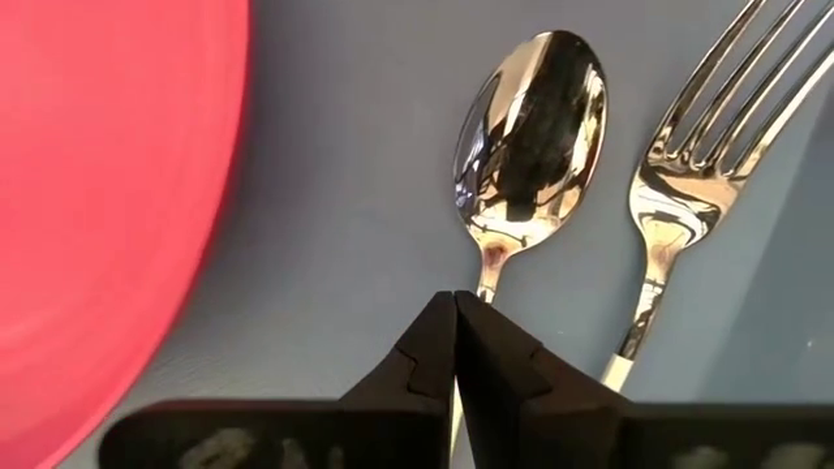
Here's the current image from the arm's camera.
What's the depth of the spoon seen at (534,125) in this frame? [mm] ~102 mm
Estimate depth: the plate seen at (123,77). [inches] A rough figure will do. ~5 in
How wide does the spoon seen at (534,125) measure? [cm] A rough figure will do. ~3 cm
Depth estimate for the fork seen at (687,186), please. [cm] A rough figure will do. ~11 cm
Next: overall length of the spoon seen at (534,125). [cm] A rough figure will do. ~6 cm
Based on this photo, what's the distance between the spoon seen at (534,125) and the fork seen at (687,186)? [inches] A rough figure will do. ~2 in
